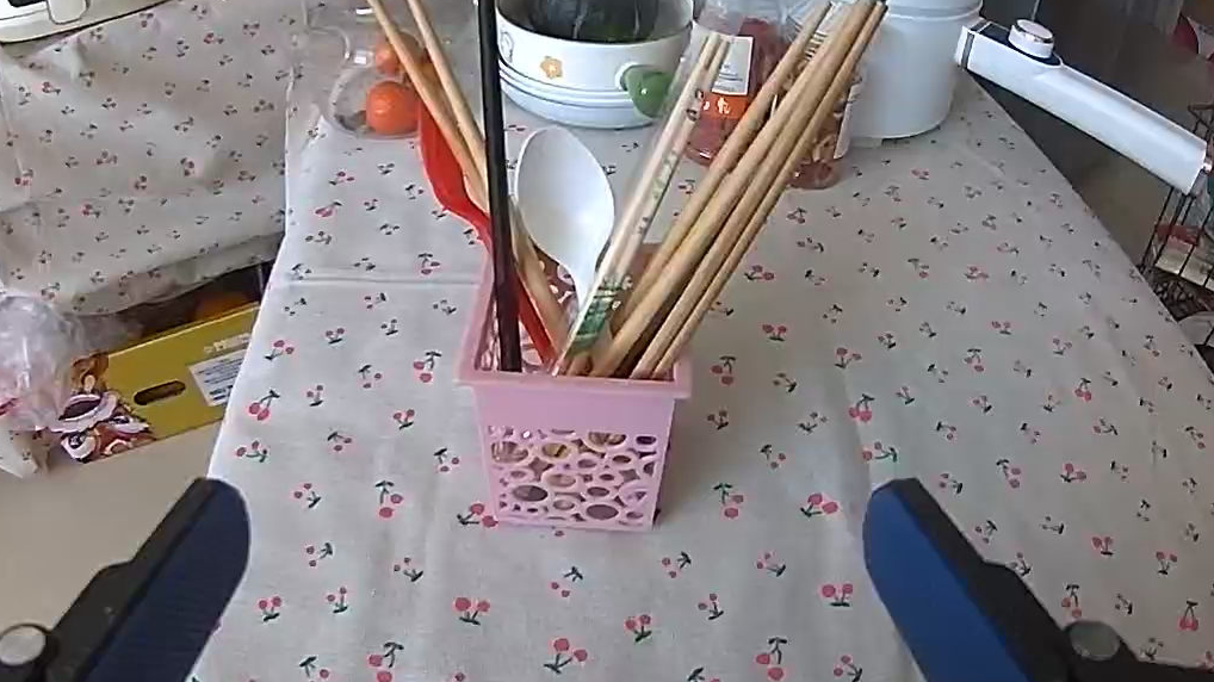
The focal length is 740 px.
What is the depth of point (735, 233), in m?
0.22
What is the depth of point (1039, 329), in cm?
37.6
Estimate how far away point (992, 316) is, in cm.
38.7
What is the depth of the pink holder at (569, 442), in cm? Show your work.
True size ≈ 7.1 cm
Edge pixels: (475, 400), (665, 454)
Size in the image = √((665 − 475)² + (454 − 400)²) = 198 px
Depth = focal length × true size ÷ size in the image = 740 × 7.1 ÷ 198 = 26.5 cm
